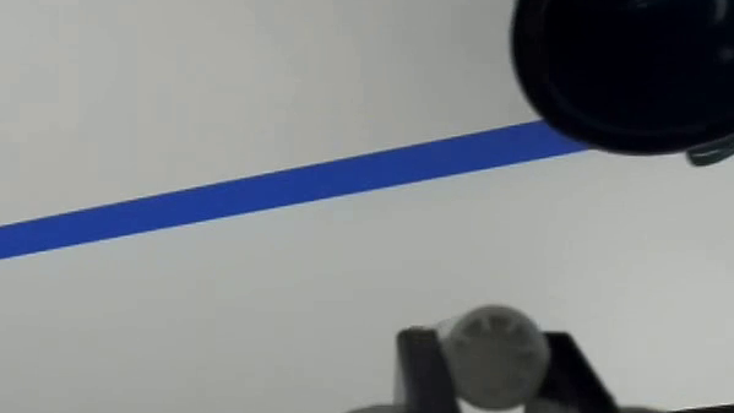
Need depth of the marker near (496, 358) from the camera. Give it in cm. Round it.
16 cm, roughly.
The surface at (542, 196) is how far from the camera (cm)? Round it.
46 cm, roughly.
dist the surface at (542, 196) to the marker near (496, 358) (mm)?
About 311 mm.
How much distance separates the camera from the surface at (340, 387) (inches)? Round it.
The depth is 23 in.
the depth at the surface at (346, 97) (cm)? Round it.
About 42 cm from the camera.
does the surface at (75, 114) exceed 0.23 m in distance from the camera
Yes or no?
Yes
